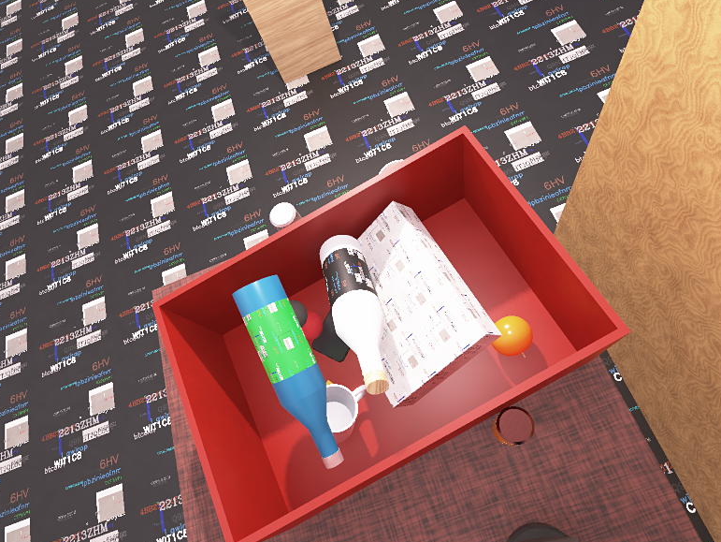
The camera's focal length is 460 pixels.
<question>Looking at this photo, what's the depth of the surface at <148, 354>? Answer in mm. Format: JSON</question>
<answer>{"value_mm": 1880}</answer>
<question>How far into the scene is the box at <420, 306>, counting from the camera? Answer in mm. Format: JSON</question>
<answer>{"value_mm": 752}</answer>
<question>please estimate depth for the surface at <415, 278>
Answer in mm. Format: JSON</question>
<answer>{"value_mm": 765}</answer>
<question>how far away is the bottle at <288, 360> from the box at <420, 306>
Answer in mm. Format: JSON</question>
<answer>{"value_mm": 226}</answer>
